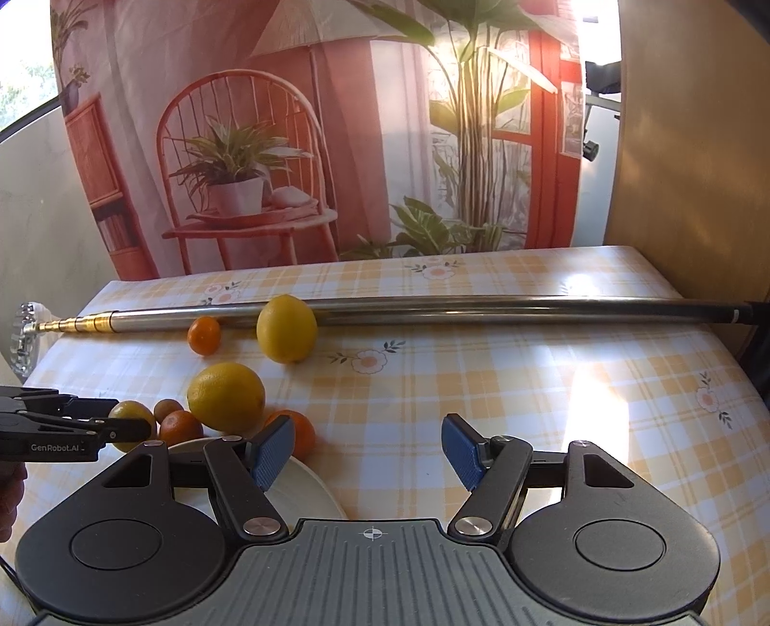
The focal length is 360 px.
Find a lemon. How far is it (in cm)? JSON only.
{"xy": [287, 329], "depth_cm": 29.5}
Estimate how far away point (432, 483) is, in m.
0.221
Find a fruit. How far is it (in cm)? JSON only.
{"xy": [225, 396], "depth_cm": 24.1}
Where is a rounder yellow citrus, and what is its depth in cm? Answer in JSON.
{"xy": [132, 409], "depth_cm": 24.2}
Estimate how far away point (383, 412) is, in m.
0.272
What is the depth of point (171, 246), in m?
0.818
